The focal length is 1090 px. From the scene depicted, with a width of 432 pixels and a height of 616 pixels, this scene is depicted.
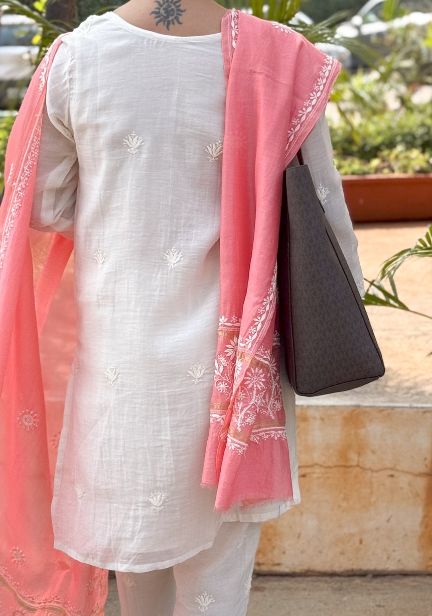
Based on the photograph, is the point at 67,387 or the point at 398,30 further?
the point at 398,30

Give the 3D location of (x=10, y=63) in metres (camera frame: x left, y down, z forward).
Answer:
(2.86, -3.41, 15.12)

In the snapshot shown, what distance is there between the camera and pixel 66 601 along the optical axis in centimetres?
234

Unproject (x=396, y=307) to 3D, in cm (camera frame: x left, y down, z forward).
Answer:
(-46, 0, 277)

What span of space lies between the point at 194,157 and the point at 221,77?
0.50 ft

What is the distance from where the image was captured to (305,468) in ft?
10.5

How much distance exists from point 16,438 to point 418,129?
17.3 ft

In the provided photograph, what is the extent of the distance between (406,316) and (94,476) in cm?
233

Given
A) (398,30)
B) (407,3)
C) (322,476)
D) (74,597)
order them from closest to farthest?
(74,597) < (322,476) < (398,30) < (407,3)

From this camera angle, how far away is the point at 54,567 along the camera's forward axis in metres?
2.32

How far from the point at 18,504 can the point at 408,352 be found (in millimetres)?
1786

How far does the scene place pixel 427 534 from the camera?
3.22m

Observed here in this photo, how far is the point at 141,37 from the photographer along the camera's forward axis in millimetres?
1934

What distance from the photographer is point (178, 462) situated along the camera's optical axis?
2.03 metres

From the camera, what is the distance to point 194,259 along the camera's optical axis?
1.99 metres

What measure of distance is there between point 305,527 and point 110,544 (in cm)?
129

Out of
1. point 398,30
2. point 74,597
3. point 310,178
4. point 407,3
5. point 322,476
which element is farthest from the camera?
point 407,3

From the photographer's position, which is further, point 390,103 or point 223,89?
point 390,103

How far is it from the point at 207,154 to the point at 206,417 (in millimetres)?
489

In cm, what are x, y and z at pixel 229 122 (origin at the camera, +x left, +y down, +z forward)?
(-2, -33, 193)

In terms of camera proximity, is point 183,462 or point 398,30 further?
point 398,30

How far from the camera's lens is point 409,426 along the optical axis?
3.15 metres

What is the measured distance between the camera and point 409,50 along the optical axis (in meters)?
10.0
